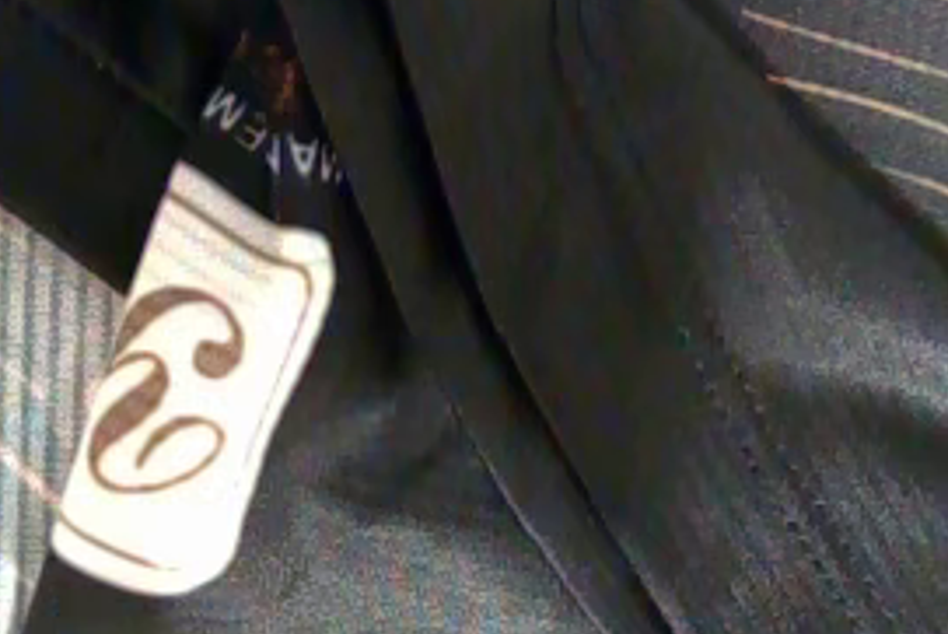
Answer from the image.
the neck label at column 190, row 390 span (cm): 3.8
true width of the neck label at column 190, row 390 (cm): 1.6
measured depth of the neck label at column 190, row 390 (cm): 10.7
